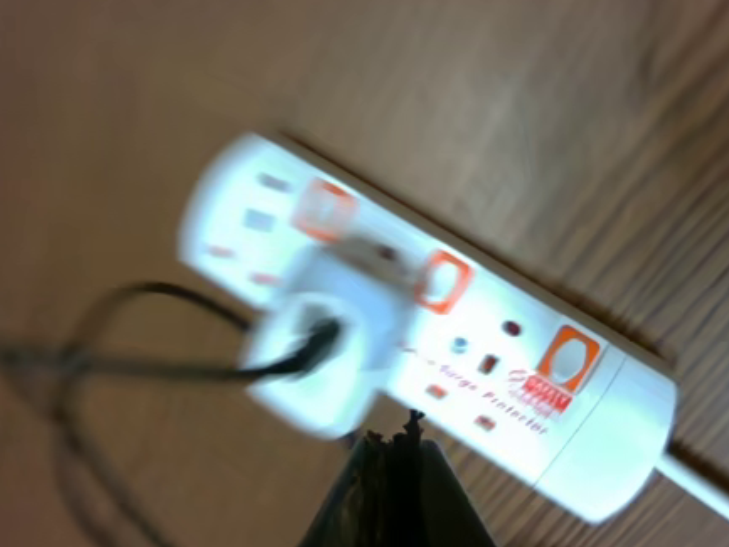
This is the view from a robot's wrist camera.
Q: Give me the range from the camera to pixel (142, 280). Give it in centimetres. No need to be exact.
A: 29 centimetres
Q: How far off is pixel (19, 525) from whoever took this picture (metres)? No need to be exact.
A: 0.40 metres
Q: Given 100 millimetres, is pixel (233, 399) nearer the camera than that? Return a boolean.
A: false
